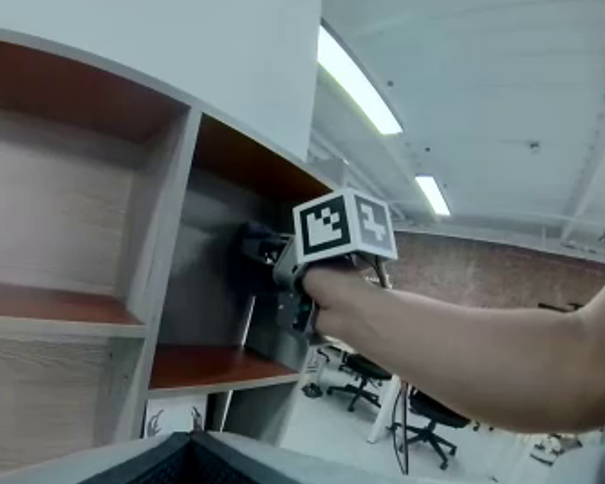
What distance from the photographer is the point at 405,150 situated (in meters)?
3.41

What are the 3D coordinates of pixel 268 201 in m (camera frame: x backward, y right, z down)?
(-0.496, -0.058, -0.073)

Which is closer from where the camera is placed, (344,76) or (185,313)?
(185,313)

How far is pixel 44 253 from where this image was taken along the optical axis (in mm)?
212

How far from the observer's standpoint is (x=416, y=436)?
2.28 metres

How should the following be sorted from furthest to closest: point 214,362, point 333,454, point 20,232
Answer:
1. point 333,454
2. point 214,362
3. point 20,232

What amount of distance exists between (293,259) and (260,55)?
422 millimetres

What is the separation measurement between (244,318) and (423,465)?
2541 mm

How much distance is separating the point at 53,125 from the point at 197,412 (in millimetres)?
488

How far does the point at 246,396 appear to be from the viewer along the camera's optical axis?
0.43m

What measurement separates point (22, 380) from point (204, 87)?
0.49 meters

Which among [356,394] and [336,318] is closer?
[336,318]

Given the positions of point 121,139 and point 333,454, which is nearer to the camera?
point 121,139

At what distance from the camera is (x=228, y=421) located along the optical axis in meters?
0.43

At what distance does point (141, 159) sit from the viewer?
0.958 ft

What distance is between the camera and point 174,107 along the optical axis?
0.748 feet

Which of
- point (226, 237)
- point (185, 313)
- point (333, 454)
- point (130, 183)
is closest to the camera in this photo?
point (130, 183)

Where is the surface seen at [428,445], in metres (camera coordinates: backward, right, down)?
(-2.307, 1.382, 1.826)

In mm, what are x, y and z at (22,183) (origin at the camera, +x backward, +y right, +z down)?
(-195, -287, -84)

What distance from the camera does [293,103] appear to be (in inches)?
22.27

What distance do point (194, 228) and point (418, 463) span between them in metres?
2.70

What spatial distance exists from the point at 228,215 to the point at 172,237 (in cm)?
22.0

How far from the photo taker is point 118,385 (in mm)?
216
